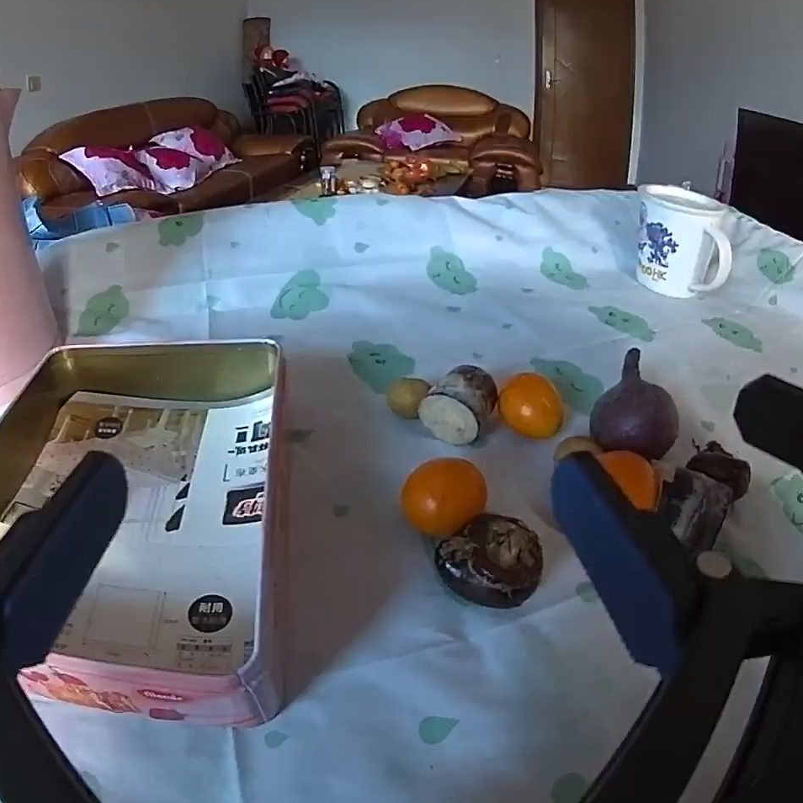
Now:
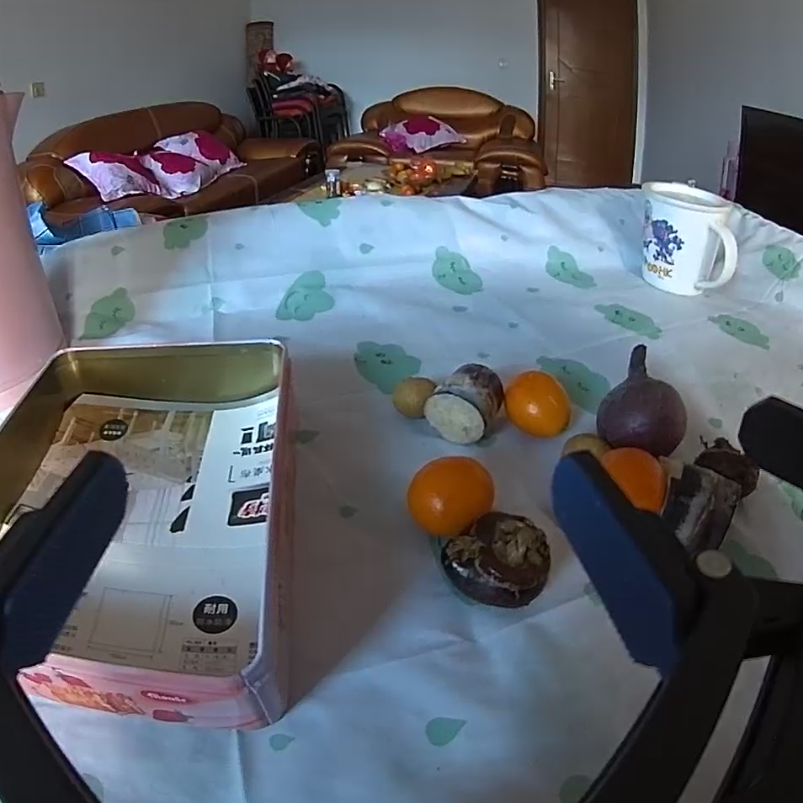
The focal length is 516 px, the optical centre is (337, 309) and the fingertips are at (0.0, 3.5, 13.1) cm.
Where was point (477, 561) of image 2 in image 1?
[470, 562]
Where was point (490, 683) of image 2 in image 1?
[483, 682]
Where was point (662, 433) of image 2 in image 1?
[654, 435]
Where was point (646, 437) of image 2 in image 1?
[639, 440]
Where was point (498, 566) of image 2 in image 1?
[491, 567]
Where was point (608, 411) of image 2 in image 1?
[601, 413]
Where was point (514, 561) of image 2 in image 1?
[507, 562]
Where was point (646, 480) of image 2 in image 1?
[640, 481]
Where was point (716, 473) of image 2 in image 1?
[708, 476]
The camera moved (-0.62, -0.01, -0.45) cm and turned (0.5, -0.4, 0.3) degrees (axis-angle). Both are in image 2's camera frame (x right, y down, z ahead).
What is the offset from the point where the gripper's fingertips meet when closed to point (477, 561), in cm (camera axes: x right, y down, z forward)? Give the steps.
Match in image 1: (470, 562)
Lens distortion: too large to triangulate
Depth by eye: about 17.6 cm
Right of the camera: about 5.4 cm
Down from the camera: about 9.7 cm
Offset = (right, down, depth) - fingertips = (5.4, 9.7, 17.6) - (0.0, 3.5, 13.1) = (5.4, 6.2, 4.5) cm
Would closing now pinch that exact spot? no
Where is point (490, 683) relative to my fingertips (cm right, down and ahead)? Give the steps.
Match in image 1: (483, 682)
Lens distortion: too large to triangulate
Depth by eye: about 14.5 cm
Right of the camera: about 5.6 cm
Down from the camera: about 13.6 cm
Offset = (right, down, depth) - fingertips = (5.6, 13.6, 14.5) - (0.0, 3.5, 13.1) = (5.6, 10.1, 1.4) cm
Would closing now pinch that exact spot? no
